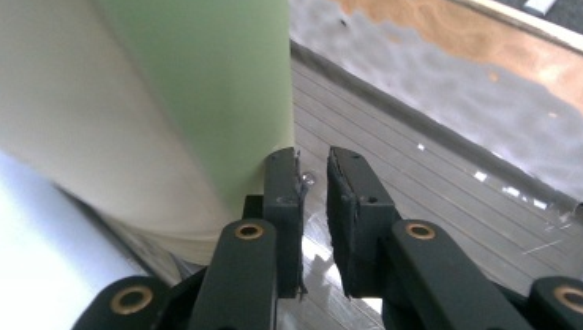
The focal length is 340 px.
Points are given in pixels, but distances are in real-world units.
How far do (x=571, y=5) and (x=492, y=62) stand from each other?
130.8cm

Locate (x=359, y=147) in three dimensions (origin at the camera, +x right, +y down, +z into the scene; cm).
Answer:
(3.8, -1.0, 19.4)

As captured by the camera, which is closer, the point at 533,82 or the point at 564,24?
the point at 533,82

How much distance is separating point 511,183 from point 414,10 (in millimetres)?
102

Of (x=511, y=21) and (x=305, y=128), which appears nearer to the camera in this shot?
(x=511, y=21)

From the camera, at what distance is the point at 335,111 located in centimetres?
20.4

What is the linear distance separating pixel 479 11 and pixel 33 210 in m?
0.239

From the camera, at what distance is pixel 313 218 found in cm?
17.7

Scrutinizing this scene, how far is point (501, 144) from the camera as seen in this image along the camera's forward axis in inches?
7.10

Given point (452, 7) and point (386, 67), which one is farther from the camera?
point (386, 67)

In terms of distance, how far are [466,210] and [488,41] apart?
0.081 m

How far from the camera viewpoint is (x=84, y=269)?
0.171 m

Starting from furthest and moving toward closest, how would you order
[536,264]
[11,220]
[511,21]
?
1. [11,220]
2. [536,264]
3. [511,21]

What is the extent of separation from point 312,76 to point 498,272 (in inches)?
5.70

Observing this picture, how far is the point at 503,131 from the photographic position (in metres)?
0.173

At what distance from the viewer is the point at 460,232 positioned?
0.562 feet

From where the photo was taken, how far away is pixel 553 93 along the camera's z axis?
143 millimetres

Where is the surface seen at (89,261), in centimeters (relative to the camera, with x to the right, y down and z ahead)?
(-10.3, 4.9, 17.3)

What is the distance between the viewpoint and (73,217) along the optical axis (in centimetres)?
18.3

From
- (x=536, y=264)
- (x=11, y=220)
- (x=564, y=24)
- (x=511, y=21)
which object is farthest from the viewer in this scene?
(x=564, y=24)

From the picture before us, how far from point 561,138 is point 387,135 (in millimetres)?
78

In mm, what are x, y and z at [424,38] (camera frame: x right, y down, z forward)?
(63, -60, 163)

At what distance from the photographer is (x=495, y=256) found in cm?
16.6
